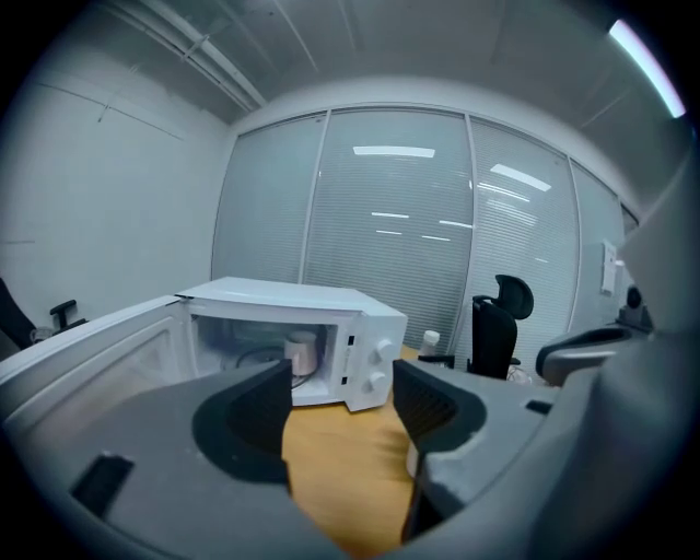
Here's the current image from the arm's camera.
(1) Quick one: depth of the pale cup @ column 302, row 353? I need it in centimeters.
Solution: 35.4 centimeters
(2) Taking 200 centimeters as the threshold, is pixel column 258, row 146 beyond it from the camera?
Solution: no
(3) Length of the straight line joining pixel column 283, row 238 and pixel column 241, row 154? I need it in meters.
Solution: 1.152 meters
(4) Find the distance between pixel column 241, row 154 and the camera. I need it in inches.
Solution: 49.6 inches
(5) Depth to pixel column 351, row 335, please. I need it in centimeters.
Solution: 32.8 centimeters
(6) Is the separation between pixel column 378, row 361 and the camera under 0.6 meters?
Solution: yes
